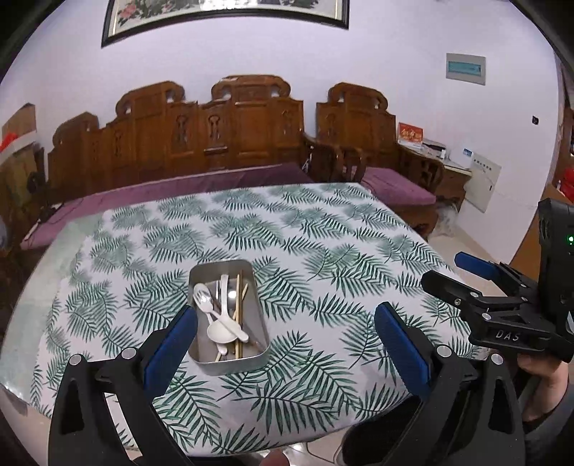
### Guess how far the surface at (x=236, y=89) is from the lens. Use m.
about 1.157m

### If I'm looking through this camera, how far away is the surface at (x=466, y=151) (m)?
about 1.269m

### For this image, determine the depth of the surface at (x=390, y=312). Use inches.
about 3.9in

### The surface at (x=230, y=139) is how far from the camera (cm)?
about 129.4cm

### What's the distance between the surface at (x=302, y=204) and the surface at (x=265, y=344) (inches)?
about 20.2in

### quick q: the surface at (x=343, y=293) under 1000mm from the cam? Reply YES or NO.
YES

